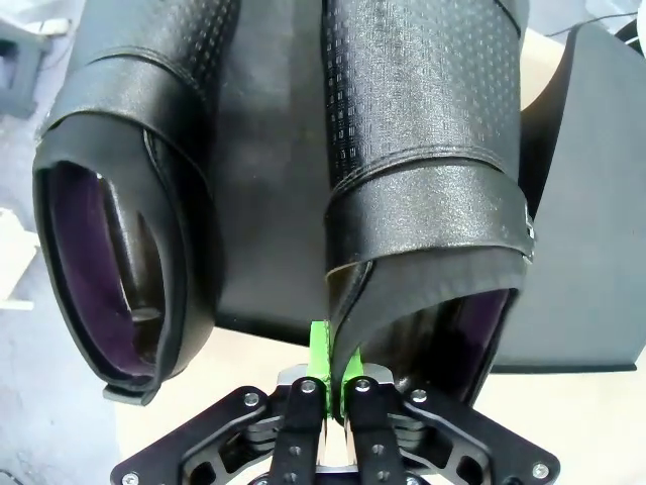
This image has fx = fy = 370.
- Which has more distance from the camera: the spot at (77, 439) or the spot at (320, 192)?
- The spot at (77, 439).
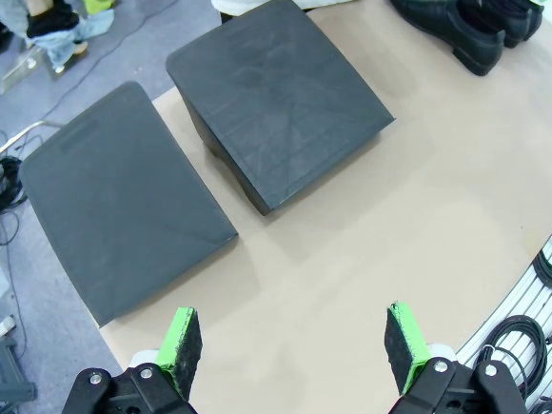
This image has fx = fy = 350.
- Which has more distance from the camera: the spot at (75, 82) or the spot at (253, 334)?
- The spot at (75, 82).
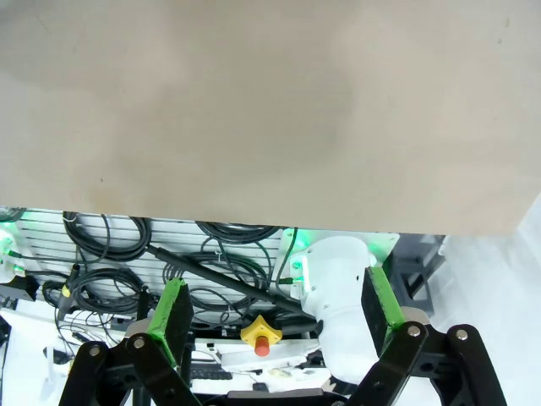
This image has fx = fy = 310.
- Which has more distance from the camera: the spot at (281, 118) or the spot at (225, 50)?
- The spot at (281, 118).
